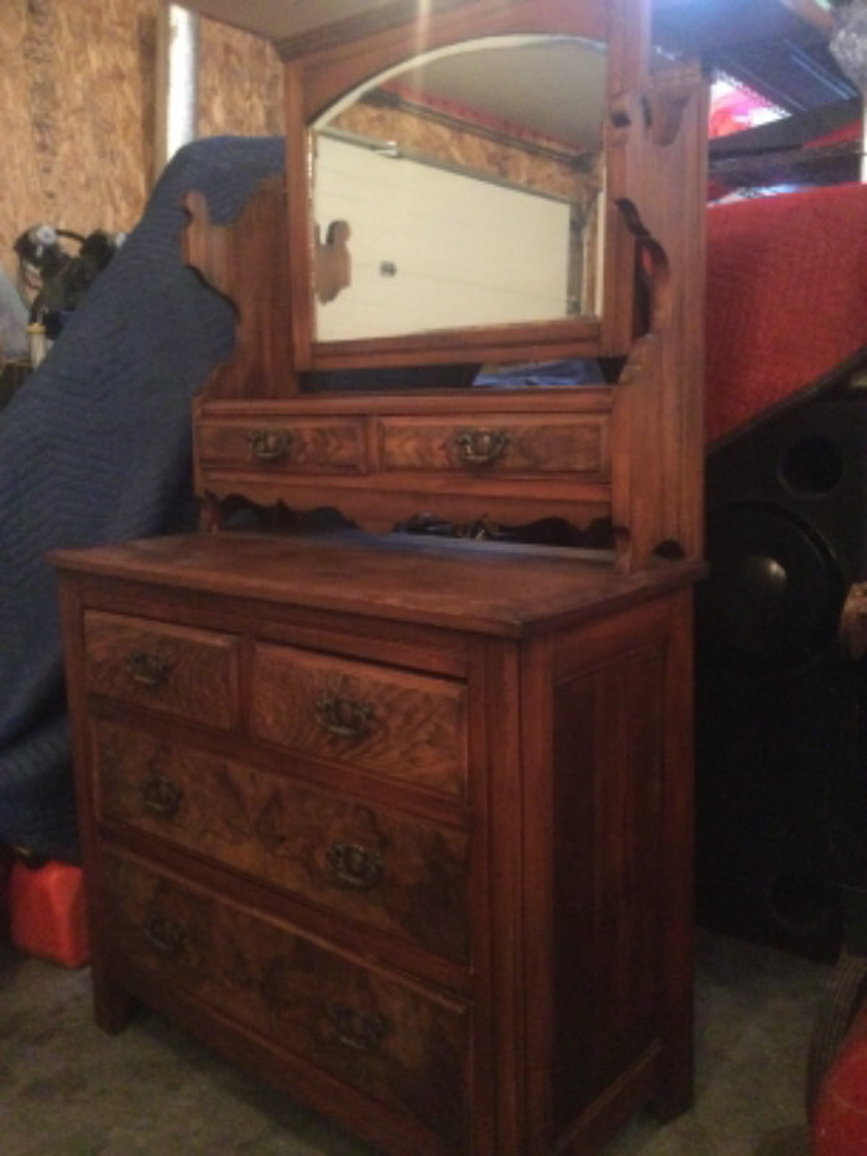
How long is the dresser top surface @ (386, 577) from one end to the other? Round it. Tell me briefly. Roughly 1.0 m.
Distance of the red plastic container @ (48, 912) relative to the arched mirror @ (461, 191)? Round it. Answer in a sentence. My estimate is 1.6 m.
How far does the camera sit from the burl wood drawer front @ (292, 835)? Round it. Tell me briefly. Close to 2.5 m.
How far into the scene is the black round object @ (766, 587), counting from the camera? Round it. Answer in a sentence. I'd estimate 2.9 m.
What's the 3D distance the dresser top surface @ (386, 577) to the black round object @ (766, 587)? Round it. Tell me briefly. Somewhere around 0.8 m.
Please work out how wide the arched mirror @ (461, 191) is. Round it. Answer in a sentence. I'd estimate 0.6 m.
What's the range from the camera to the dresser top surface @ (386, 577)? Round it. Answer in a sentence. The dresser top surface @ (386, 577) sits about 2.5 m away.
